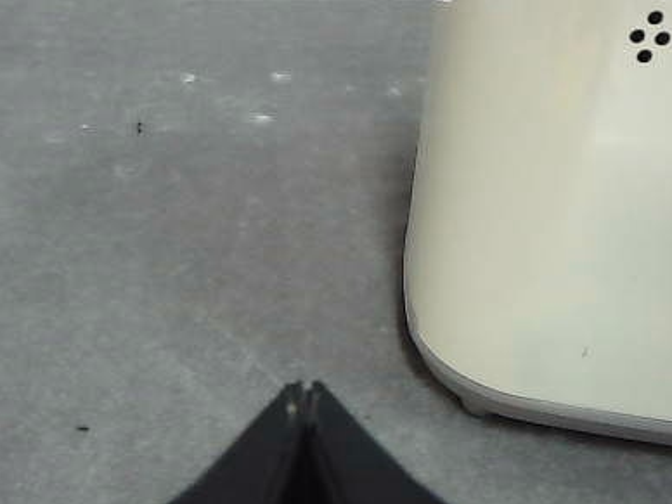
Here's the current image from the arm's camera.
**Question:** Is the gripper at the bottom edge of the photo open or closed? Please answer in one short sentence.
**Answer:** The gripper is closed.

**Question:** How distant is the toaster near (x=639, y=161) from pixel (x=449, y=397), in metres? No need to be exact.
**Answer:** 0.12

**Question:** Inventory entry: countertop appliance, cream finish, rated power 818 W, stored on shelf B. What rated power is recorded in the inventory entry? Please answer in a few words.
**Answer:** 818 W

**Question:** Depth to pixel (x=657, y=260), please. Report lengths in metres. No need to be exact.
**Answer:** 0.23

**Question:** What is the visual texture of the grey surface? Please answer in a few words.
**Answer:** Mottled, with faint scuffs

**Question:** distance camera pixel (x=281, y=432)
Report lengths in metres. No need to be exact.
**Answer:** 0.11

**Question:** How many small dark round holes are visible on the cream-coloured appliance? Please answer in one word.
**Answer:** Four

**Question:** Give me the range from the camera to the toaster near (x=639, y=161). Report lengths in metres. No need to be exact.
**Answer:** 0.21

